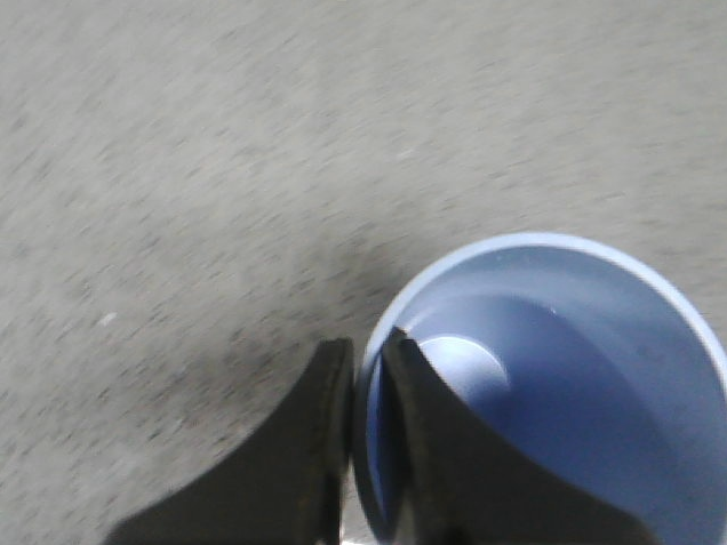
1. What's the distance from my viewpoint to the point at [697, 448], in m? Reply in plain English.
The z-distance from the camera to the point at [697, 448] is 0.130 metres.
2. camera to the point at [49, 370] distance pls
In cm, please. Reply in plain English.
Relative to the camera, the point at [49, 370] sits at a depth of 23.9 centimetres.
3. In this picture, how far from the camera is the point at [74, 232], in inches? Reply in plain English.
In this image, the depth of the point at [74, 232] is roughly 10.0 inches.
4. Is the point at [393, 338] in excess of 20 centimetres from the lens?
no
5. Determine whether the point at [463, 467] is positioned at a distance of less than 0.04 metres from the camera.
no
